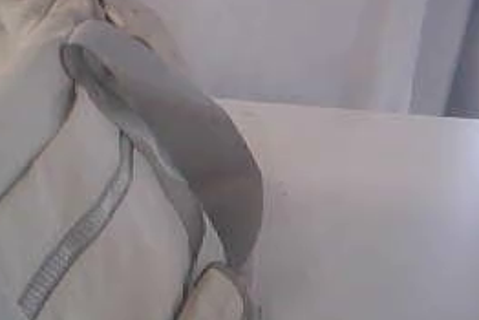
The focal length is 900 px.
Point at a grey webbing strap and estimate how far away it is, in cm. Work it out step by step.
Location: (143, 92)
Endpoints: (156, 149), (213, 100)
Span in the image = √((213 − 156)² + (149 − 100)²) = 75 px
Real span ≈ 3.8 cm
Depth = focal length × real span ÷ span in the image = 900 × 3.8 ÷ 75 = 45.6 cm
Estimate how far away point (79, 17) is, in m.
0.417
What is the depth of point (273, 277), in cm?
52.6
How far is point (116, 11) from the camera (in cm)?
44.3
